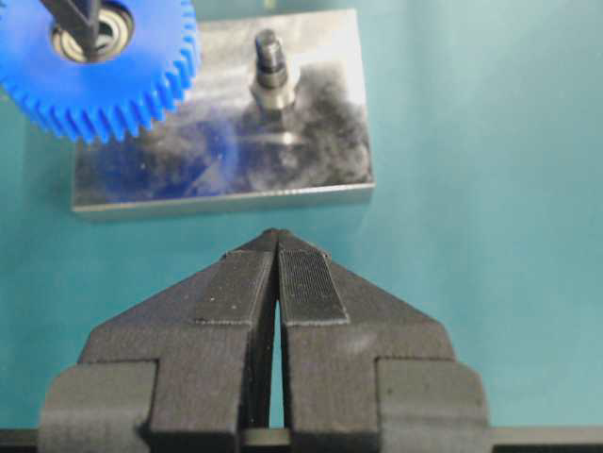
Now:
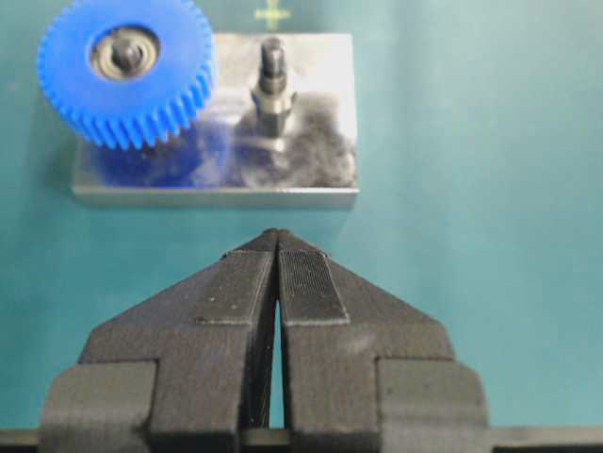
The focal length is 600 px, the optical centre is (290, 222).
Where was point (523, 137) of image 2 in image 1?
[551, 107]
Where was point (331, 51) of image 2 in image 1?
[334, 31]
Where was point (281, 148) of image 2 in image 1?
[287, 145]
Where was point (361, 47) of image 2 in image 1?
[367, 21]
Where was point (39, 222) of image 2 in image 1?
[41, 242]
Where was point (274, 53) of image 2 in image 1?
[270, 47]
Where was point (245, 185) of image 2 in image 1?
[253, 189]
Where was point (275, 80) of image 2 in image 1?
[274, 75]
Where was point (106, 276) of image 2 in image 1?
[116, 295]
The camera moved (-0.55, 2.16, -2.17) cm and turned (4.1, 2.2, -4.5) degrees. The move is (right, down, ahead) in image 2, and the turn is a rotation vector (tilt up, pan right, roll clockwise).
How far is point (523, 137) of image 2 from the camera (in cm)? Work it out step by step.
Same point in image 1: (551, 107)
Lens distortion: small
With the camera's turn undone = (551, 107) rotated by (-4.1, -2.2, 4.5) degrees = (528, 172)
Disparity in y = 172 − 137 = 35 px
Pixels from centre = 172 − 222 = -50 px
Depth = (focal length × move down − pixels from centre × move ahead) / disparity = (600 × 2.16 − (-50) × (-2.17)) / 35 = (1296 − 108.5) / 35 = 1187.5 / 35 = 33.9 cm
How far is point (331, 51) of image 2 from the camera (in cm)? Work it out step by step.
Same point in image 1: (334, 31)
Lens distortion: small
With the camera's turn undone = (334, 31) rotated by (-4.1, -2.2, 4.5) degrees = (323, 81)
Disparity in y = 81 − 51 = 30 px
Pixels from centre = 81 − 222 = -141 px
Depth = (focal length × move down − pixels from centre × move ahead) / disparity = (600 × 2.16 − (-141) × (-2.17)) / 30 = (1296 − 305.97) / 30 = 990.03 / 30 = 33.0 cm
